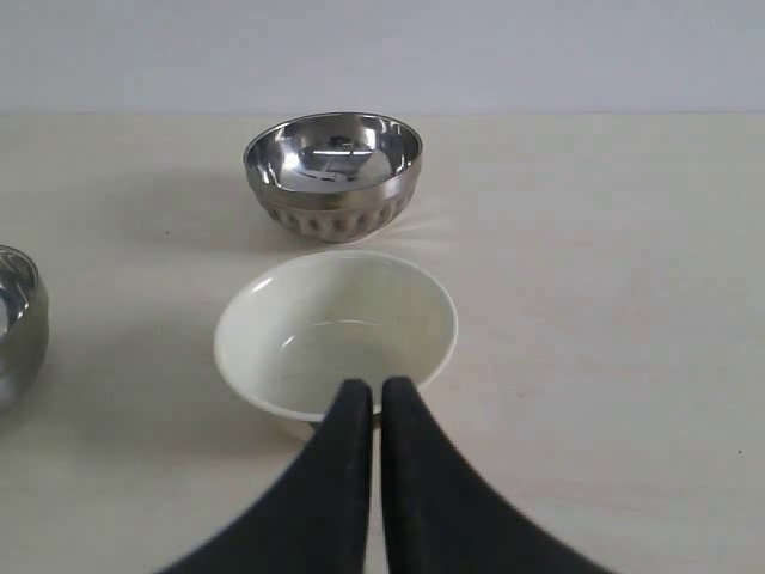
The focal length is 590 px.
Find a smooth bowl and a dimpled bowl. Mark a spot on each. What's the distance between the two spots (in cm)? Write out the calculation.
Smooth bowl: at (18, 323), depth ≈ 31.4 cm
Dimpled bowl: at (332, 175), depth ≈ 49.4 cm
Gap in the image plane ≈ 18.4 cm
Depth gap = 49.4 - 31.4 = 18.0 cm
Total distance = √(gap in the image plane² + depth gap²) = √(18.4² + 18.0²) = 25.7 cm
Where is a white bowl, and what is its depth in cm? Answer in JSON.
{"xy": [336, 330], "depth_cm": 37.8}
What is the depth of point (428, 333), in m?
0.329
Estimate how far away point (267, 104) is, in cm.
69.0
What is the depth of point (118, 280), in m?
0.441
